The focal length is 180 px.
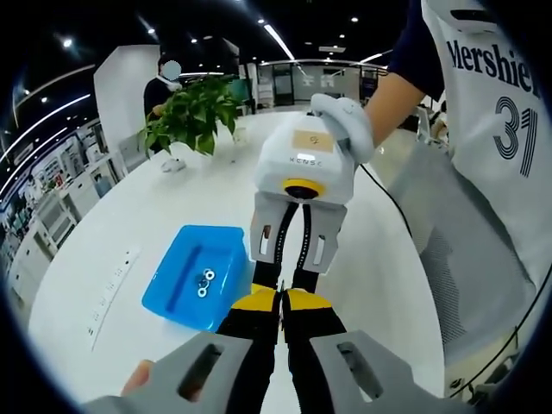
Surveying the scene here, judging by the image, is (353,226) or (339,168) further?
(353,226)

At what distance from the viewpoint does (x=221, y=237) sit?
29.6cm

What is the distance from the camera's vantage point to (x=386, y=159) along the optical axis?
253.8 cm

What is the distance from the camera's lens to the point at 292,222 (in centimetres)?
36.3

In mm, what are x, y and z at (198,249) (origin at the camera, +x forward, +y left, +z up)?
(316, 154, -76)

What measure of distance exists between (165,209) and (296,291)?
0.473m

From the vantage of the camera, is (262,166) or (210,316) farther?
(210,316)

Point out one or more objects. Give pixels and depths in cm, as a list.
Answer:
- potted plant [196, 116]: 43.8 cm

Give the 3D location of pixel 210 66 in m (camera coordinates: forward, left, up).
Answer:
(3.953, 2.082, 4.267)

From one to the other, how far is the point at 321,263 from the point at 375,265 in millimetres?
170

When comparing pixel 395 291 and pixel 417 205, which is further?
pixel 417 205

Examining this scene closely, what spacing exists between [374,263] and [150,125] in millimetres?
732

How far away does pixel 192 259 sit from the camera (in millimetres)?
299

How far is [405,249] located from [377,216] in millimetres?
102

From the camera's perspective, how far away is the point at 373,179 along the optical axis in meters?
0.465

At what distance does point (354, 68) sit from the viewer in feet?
14.978

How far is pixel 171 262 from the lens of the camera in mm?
250

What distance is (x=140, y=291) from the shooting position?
0.779ft
